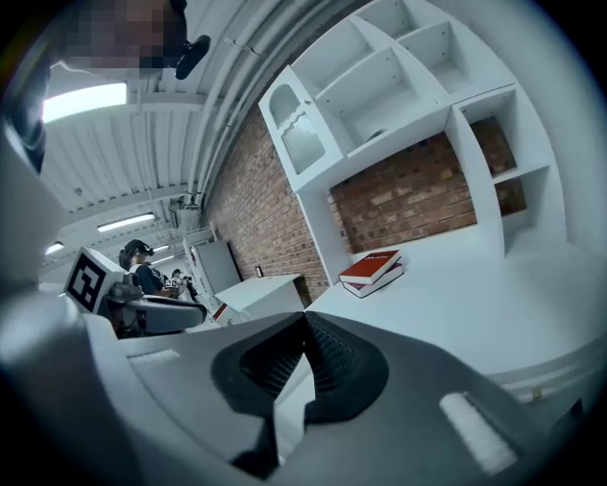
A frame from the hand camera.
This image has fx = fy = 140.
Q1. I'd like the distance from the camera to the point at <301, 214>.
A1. about 1090 millimeters

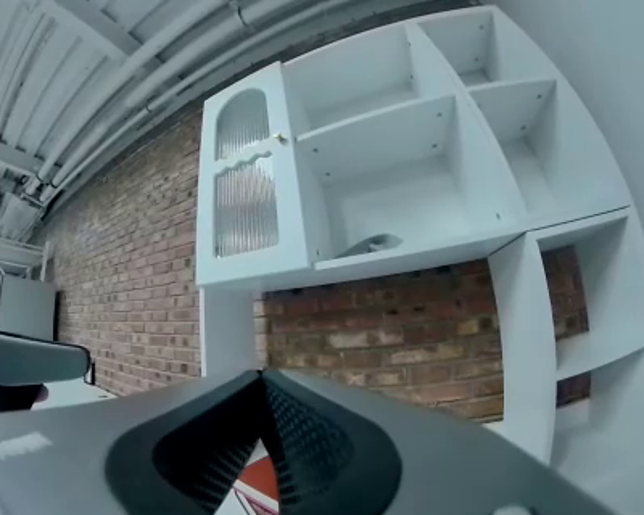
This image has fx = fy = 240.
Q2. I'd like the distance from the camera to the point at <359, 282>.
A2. about 738 millimeters

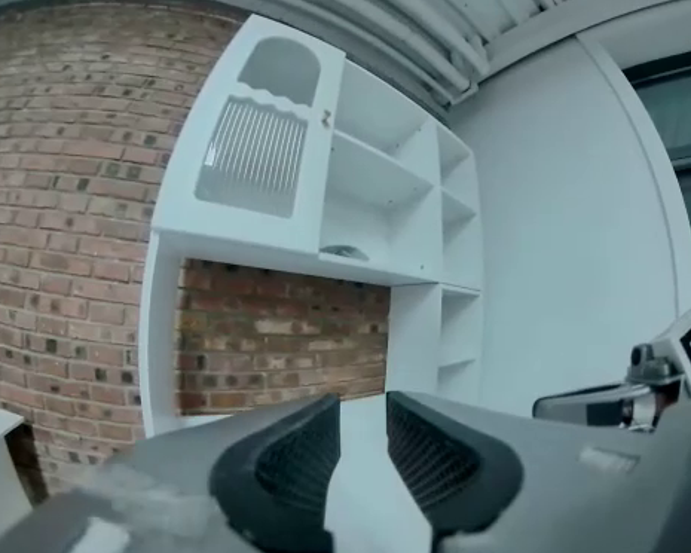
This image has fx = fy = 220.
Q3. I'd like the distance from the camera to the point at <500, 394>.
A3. about 882 millimeters

